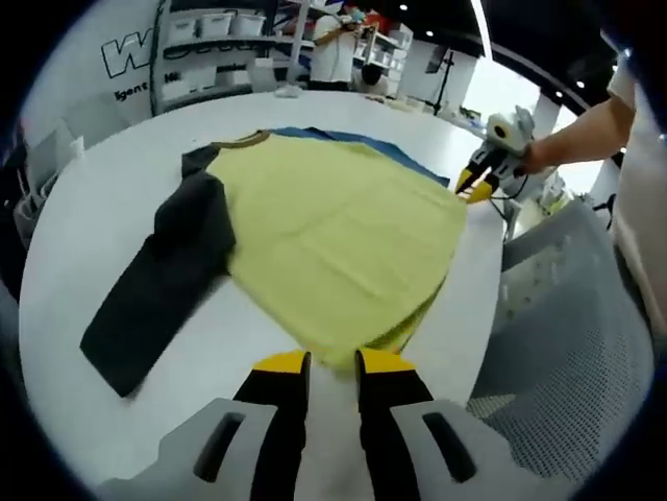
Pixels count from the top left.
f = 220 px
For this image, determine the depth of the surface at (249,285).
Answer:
It's 0.170m away.
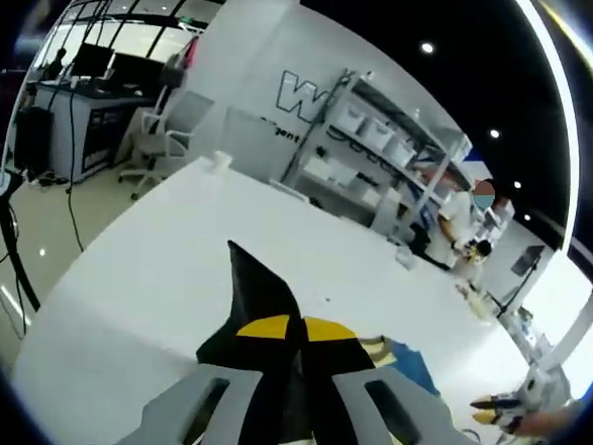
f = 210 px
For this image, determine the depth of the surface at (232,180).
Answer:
It's 0.782m away.
